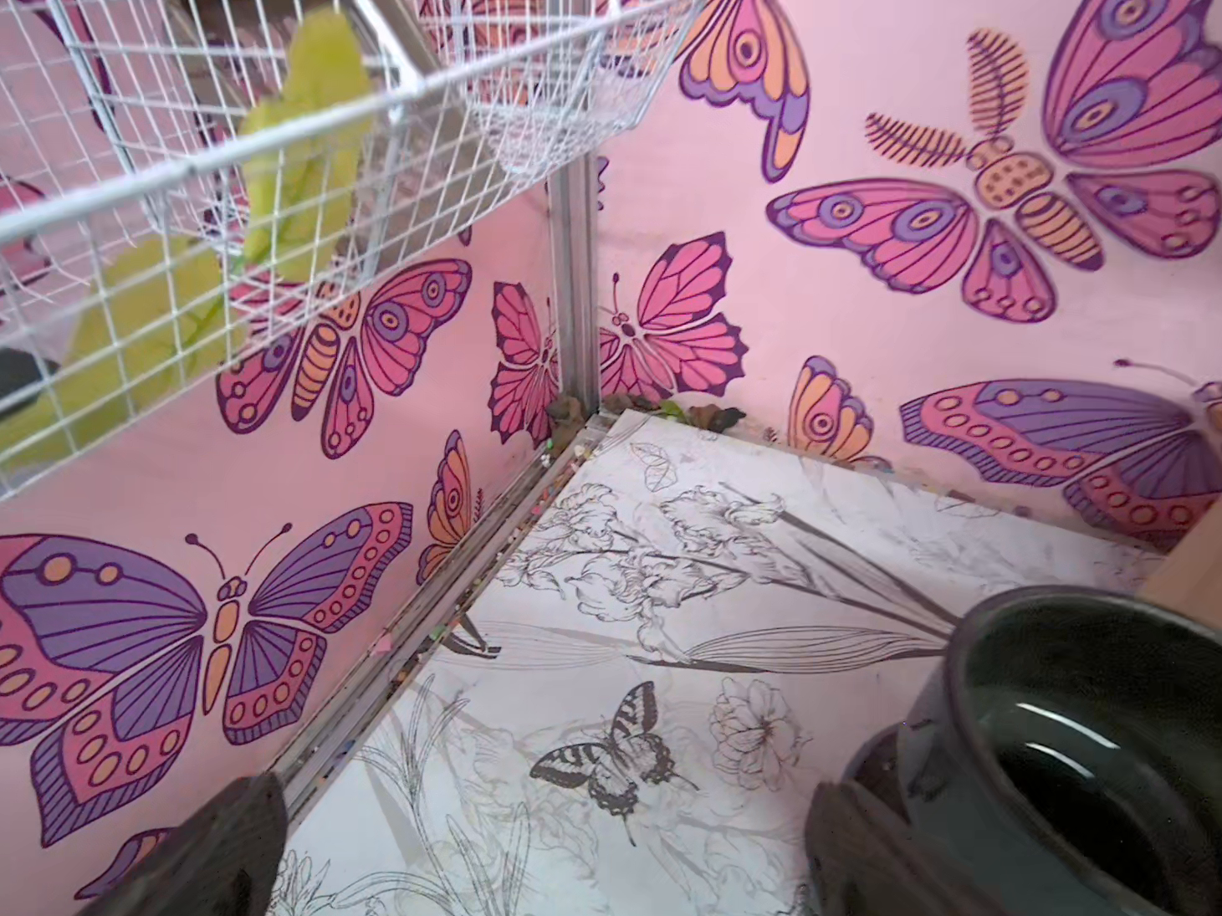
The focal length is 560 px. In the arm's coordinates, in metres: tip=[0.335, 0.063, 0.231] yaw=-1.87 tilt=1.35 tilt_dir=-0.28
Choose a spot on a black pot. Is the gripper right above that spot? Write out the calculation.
Black pot: at (1143, 782)
Where the gripper would land: below the picture
Offset right in the picture ≈ 0.177 m
Offset up in the picture ≈ 0.038 m
Picture right, in the arm's axes = (cos(yaw), sin(yaw)) = (cos(-1.87), sin(-1.87)) = (-0.295, -0.956)
Picture up, in the arm's axes = (-sin(yaw), cos(yaw)) = (0.956, -0.295)
Move = offset right × picture right + offset up × picture up = 0.177 × (-0.295, -0.956) + 0.038 × (0.956, -0.295) = (-0.016, -0.180) m
Goal = tip + move = (0.335, 0.063) + (-0.016, -0.180) = (0.319, -0.117) m
Distance to move = √((-0.016)² + (-0.180)²) = 0.181 m
Lined up (within 0.02 m)? 0.181 ≥ 0.02, so no
